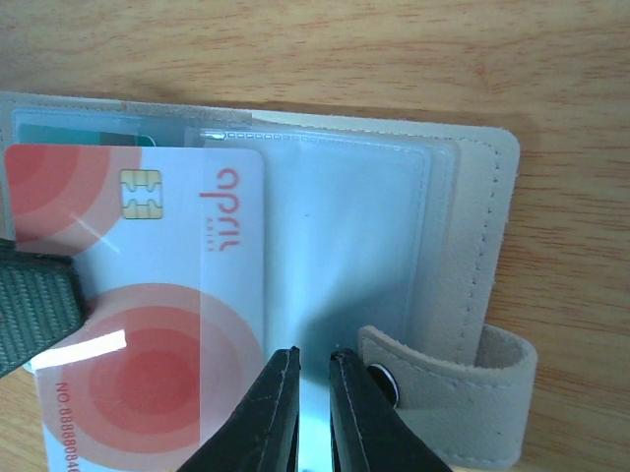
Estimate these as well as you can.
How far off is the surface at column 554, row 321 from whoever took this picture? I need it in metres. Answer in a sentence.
The range from the camera to the surface at column 554, row 321 is 0.079 m.
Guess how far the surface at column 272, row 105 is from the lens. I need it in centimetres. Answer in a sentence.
The surface at column 272, row 105 sits 9.4 cm from the camera.
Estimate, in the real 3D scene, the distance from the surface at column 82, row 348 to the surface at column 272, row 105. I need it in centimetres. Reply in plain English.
Straight-line distance, the surface at column 82, row 348 to the surface at column 272, row 105: 7.2 cm.
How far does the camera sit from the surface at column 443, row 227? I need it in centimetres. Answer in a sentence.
Along the camera's viewing axis, the surface at column 443, row 227 is 7.9 cm out.
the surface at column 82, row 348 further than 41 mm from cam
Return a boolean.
True
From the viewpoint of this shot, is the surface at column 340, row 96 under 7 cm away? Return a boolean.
False
